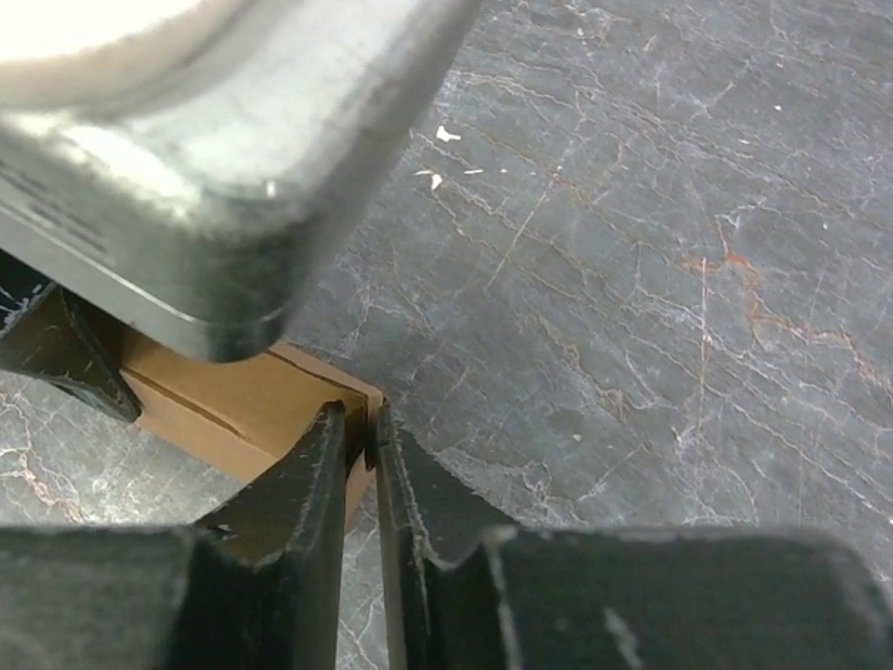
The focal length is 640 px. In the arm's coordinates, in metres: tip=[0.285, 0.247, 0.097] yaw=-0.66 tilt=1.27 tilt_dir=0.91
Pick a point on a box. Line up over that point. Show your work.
Box: pixel (232, 411)
Going straight down, the gripper lands at: (359, 414)
Offset right in the picture ≈ -0.030 m
Offset up in the picture ≈ 0.002 m
Picture right, in the arm's axes = (cos(yaw), sin(yaw)) = (cos(-0.66), sin(-0.66)) = (0.790, -0.613)
Picture up, in the arm's axes = (-sin(yaw), cos(yaw)) = (0.613, 0.790)
Move = offset right · picture right + offset up · picture up = -0.030 · (0.790, -0.613) + 0.002 · (0.613, 0.790) = (-0.022, 0.020) m
Goal = tip + move = (0.285, 0.247) + (-0.022, 0.020) = (0.263, 0.267) m
Distance to move = √((-0.022)² + 0.020²) = 0.030 m
Lined up before the move (within 0.02 m)? 0.030 ≥ 0.02, so no
